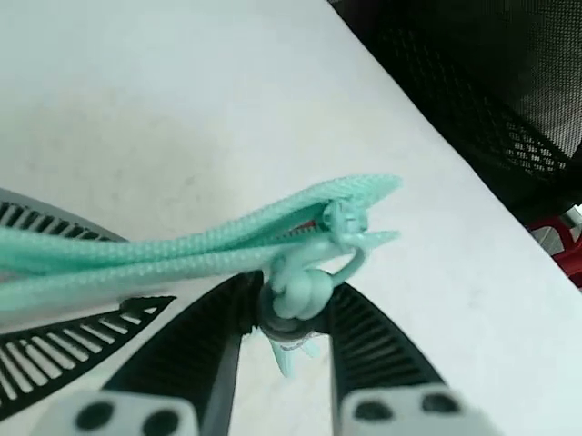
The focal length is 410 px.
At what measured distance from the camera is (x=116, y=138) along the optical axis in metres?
0.308

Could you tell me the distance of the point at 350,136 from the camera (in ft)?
1.323

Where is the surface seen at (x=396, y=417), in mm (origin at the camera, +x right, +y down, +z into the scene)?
(17, 35, 73)

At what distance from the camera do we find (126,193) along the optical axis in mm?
295

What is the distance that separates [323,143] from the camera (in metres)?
0.386

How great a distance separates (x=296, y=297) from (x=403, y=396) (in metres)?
0.045

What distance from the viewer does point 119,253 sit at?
0.374 ft

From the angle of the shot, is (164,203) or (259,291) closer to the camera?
(259,291)

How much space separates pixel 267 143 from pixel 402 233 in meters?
0.149

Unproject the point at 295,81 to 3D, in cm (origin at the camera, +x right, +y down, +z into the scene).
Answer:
(-0.5, -13.4, 40.2)

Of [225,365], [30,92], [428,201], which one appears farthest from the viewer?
[428,201]

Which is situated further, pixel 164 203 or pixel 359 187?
pixel 164 203

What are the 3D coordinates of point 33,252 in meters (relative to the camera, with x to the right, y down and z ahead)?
(-0.071, 0.009, 0.110)

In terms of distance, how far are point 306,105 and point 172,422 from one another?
0.355 meters

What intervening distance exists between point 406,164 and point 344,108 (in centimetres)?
8.6

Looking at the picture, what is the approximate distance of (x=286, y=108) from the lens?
1.263 feet

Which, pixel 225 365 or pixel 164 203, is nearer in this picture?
pixel 225 365

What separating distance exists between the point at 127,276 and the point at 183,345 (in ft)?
0.089

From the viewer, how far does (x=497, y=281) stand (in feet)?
1.318

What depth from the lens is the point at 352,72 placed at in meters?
0.439

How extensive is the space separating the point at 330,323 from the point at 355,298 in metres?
0.014

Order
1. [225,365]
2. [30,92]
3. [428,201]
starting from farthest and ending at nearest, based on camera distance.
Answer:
[428,201] > [30,92] > [225,365]

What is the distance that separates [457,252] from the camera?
0.397 metres
